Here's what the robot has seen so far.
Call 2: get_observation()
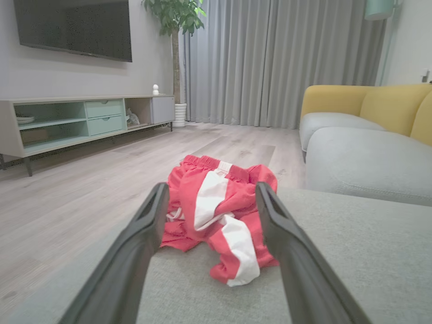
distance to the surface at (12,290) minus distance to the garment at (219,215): 0.35 metres
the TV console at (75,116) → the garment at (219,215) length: 2.04 metres
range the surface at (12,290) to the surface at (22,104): 1.23 metres
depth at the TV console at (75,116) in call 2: 1.85 metres
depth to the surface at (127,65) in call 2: 2.65 metres
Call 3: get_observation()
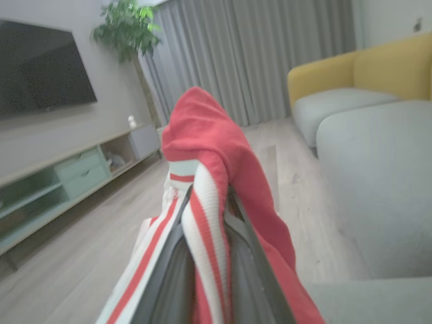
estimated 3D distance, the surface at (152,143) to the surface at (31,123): 1.21 metres
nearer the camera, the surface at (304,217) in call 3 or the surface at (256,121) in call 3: the surface at (304,217) in call 3
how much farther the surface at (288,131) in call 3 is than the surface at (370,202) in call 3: 2.03 metres
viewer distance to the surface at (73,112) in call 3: 2.14 metres
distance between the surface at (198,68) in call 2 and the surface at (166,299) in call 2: 4.04 metres
